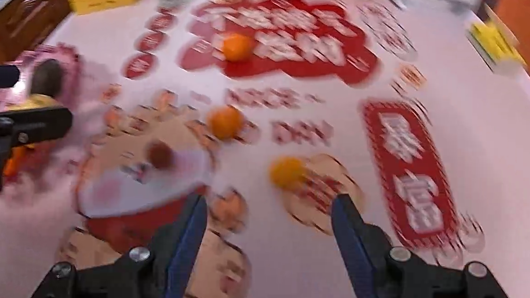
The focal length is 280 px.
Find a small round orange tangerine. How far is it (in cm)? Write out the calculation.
Position in the image: (226, 122)
Opposite edges: (213, 134), (237, 109)
Apparent size = √((237 - 213)² + (134 - 109)²) = 35 px
Physical size ≈ 3.8 cm
Distance = focal length · physical size / apparent size = 280 · 3.8 / 35 = 30.4 cm
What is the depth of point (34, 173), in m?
0.27
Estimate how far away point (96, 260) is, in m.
0.21
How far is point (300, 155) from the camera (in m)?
0.31
